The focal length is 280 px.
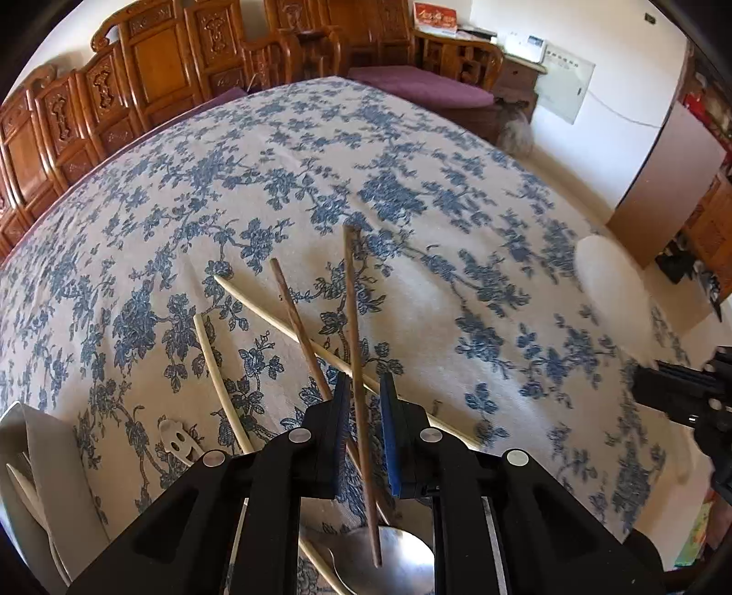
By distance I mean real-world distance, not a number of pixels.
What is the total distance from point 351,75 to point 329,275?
3.171 feet

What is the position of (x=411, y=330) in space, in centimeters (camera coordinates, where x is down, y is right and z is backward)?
(1.1, 2.6, -16.3)

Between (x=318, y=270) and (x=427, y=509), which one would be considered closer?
(x=427, y=509)

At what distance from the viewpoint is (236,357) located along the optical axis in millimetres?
150

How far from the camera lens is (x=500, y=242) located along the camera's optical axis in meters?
0.20

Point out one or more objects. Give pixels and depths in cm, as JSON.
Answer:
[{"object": "dark chopstick", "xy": [355, 330], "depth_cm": 15.9}]

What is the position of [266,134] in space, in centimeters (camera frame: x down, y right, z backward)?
(-22.6, -12.7, -29.3)

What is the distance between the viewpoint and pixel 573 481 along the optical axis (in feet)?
0.37

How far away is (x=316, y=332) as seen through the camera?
160 mm

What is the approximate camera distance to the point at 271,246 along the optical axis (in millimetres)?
193

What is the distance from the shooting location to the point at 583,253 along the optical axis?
205 mm

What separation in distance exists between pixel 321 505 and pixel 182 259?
0.651ft

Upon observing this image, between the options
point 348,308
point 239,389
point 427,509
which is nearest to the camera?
point 427,509

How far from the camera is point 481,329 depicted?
0.16 metres

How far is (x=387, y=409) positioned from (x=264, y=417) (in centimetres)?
7.5

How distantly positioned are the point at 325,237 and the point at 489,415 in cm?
16.0

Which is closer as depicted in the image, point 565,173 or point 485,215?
point 485,215

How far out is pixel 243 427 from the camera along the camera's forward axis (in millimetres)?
131
